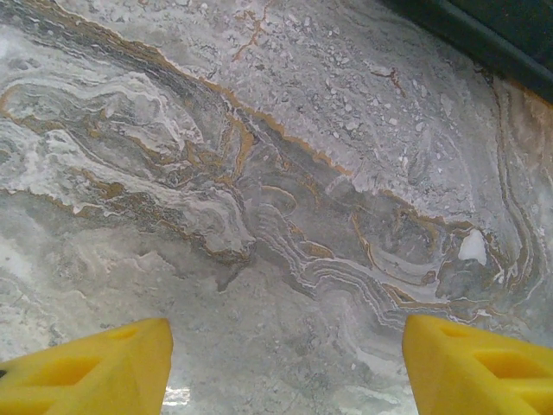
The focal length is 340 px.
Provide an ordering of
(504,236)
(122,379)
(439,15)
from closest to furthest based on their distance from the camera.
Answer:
(122,379), (439,15), (504,236)

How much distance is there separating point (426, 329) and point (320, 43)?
11.5cm

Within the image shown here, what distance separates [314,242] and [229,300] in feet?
0.136

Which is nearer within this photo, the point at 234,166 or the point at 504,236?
the point at 234,166

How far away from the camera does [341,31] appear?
143mm

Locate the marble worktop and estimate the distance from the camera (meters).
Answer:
[260,173], 0.132 meters

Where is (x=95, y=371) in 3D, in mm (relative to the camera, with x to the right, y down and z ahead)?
(-35, 31, 64)

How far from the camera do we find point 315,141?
14.0 cm

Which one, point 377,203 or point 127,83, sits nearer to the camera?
point 127,83

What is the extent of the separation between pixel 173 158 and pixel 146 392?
0.073m

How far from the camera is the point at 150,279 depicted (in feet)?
0.388

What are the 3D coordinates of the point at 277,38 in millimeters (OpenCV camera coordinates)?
(-1, -66, 132)

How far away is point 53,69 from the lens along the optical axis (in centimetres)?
10.5

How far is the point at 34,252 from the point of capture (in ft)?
0.344

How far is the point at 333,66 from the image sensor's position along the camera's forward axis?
14.2 centimetres

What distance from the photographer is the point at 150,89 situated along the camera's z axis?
4.55 inches

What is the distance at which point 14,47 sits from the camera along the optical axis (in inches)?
3.97

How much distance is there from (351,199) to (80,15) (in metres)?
0.118
